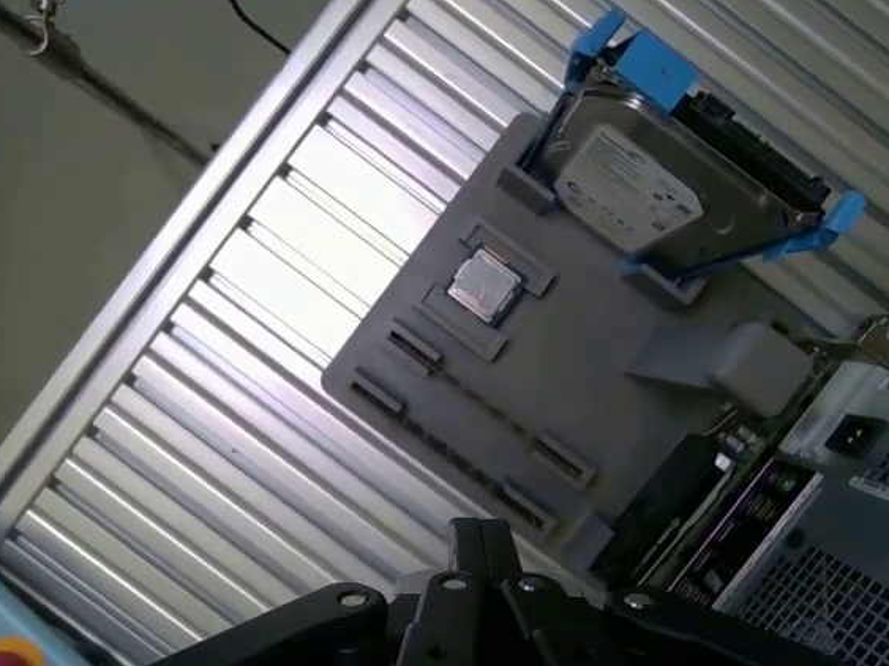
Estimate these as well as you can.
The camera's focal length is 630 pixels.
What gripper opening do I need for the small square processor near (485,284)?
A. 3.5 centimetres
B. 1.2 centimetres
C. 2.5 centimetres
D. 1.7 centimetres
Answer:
A
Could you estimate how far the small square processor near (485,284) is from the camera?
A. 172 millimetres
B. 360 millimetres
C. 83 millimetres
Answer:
B
